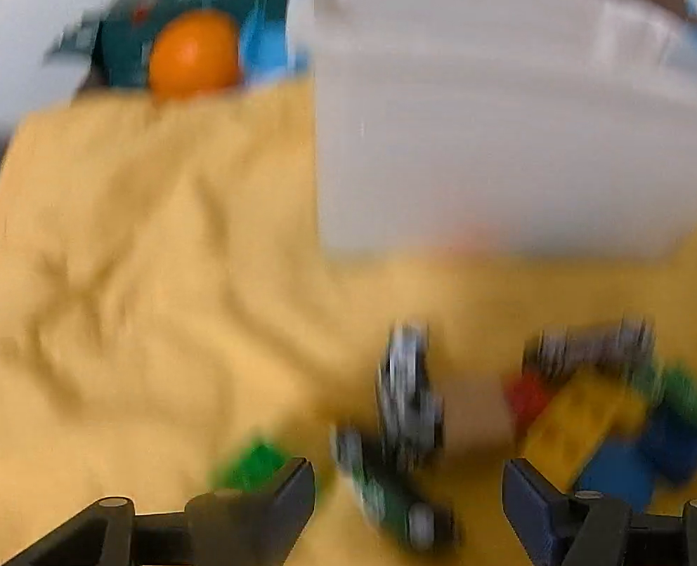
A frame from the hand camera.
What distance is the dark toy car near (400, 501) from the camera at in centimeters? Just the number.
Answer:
17.1
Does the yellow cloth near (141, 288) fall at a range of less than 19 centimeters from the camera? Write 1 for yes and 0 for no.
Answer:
0
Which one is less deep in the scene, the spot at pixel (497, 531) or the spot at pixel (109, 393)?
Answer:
spot at pixel (497, 531)
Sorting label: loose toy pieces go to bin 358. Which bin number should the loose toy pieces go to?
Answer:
Bin 358
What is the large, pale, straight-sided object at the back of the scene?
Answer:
A white container
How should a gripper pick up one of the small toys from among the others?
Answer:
Close the jaws gently around its sides, taking care not to knock the neighbouring toys.
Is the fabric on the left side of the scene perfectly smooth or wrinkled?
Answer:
It is wrinkled, with visible creases.
